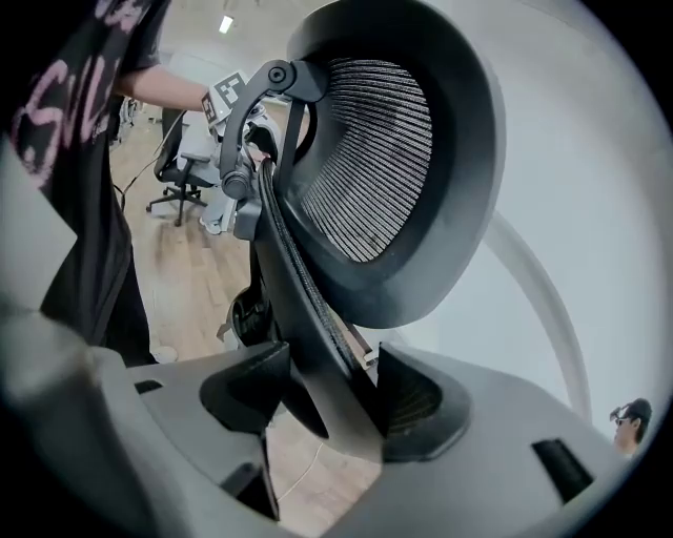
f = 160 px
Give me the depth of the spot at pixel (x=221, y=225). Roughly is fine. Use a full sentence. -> Along the camera's viewing axis, the spot at pixel (x=221, y=225) is 129cm out.
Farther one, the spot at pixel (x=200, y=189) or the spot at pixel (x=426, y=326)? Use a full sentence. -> Of the spot at pixel (x=200, y=189) and the spot at pixel (x=426, y=326), the one with the larger depth is the spot at pixel (x=200, y=189).
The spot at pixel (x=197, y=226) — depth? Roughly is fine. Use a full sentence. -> The camera sees the spot at pixel (x=197, y=226) at a depth of 116cm.
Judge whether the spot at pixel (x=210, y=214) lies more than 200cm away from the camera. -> No
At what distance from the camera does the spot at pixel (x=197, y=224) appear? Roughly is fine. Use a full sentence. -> The distance between the lens and the spot at pixel (x=197, y=224) is 118cm.
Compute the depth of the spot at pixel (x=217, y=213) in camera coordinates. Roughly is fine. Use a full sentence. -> Measured from the camera, the spot at pixel (x=217, y=213) is 119cm away.
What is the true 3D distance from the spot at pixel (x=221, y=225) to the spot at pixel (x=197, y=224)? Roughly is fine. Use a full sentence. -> The segment joining the spot at pixel (x=221, y=225) and the spot at pixel (x=197, y=224) has a length of 24cm.
